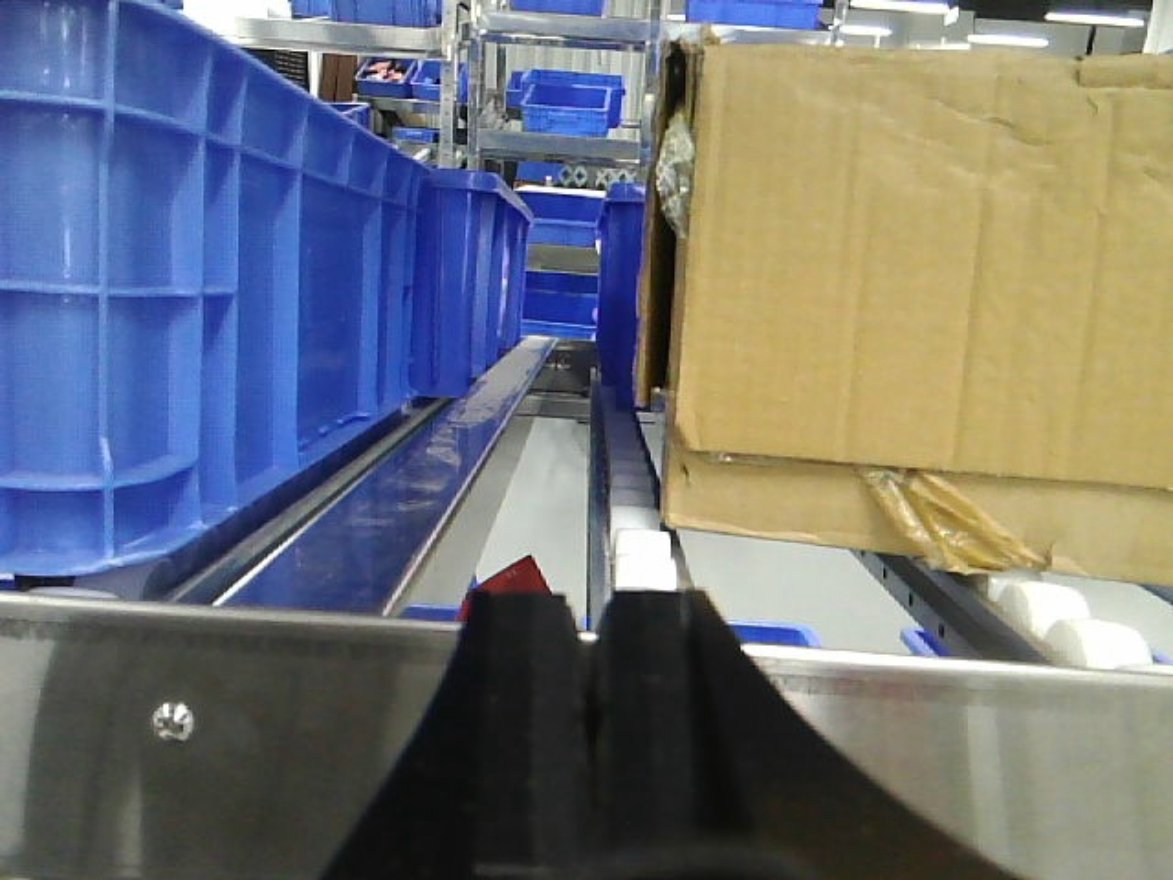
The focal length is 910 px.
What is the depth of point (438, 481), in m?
0.358
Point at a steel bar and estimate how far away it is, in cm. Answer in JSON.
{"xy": [222, 736], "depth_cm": 20.4}
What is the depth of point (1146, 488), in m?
0.342
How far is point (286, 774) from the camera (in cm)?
19.9
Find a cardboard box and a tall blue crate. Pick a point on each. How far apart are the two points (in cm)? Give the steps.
Cardboard box: pixel (917, 257), depth ≈ 34.1 cm
Tall blue crate: pixel (186, 275), depth ≈ 28.3 cm
Gap in the image plane ≈ 24.6 cm
Depth gap = 34.1 − 28.3 = 5.8 cm
Distance = √(gap in the image plane² + depth gap²) = √(24.6² + 5.8²) = 25.3 cm
